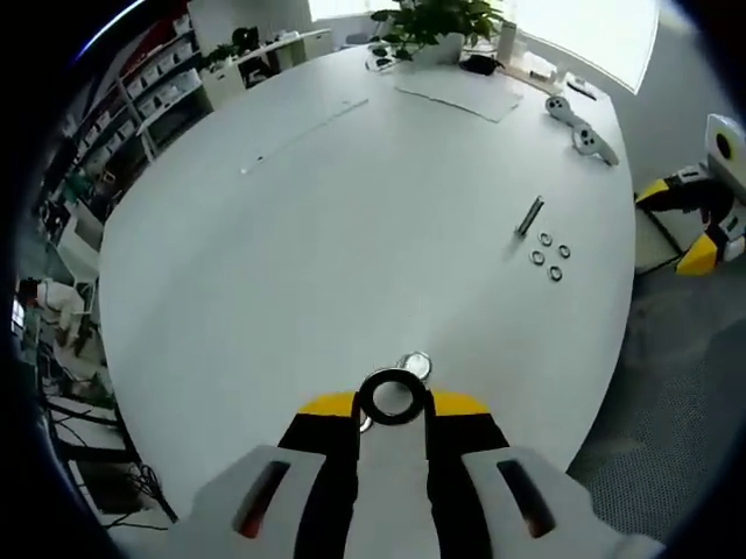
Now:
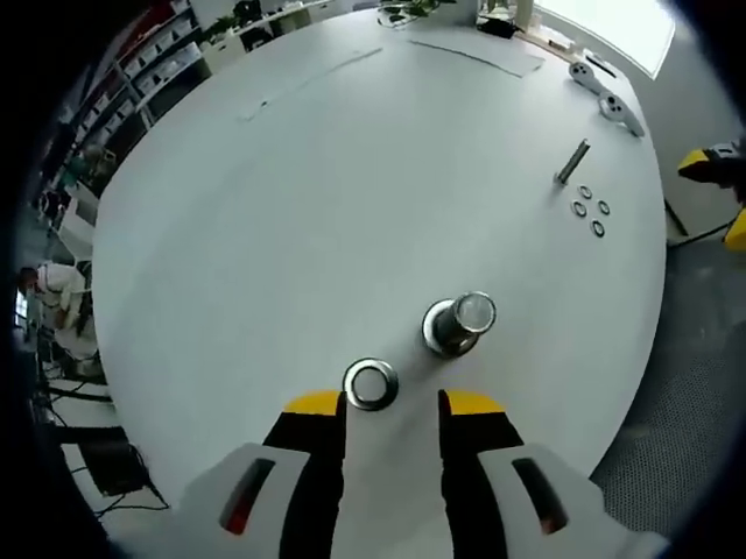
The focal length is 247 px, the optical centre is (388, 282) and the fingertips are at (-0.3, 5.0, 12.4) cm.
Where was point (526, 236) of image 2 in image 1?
[483, 289]
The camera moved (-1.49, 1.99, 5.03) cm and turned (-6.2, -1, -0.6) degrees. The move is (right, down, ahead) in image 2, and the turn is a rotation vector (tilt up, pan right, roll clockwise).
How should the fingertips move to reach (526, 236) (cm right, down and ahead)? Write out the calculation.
Same point in image 1: (483, 289)
Lens distortion: too large to triangulate
Estimated depth: about 17.6 cm
Right of the camera: about 11.2 cm
Down from the camera: about -3.7 cm
Offset = (right, down, depth) - fingertips = (11.2, -3.7, 17.6) - (-0.3, 5.0, 12.4) = (11.5, -8.7, 5.2) cm
Would the fingertips close on that exact spot? no
